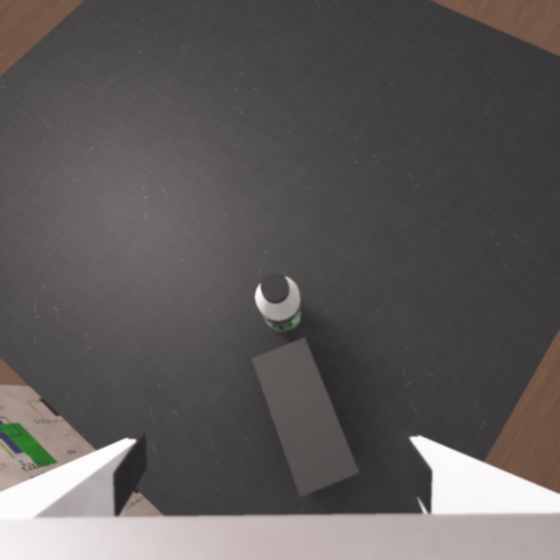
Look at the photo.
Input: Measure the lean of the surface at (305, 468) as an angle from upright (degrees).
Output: 90
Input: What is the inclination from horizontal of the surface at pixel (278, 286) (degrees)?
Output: 0
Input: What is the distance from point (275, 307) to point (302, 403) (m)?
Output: 0.108
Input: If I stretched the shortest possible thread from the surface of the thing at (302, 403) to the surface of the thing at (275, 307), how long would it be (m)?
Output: 0.026
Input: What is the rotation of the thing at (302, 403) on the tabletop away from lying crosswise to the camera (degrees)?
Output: 69
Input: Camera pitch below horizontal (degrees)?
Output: 72
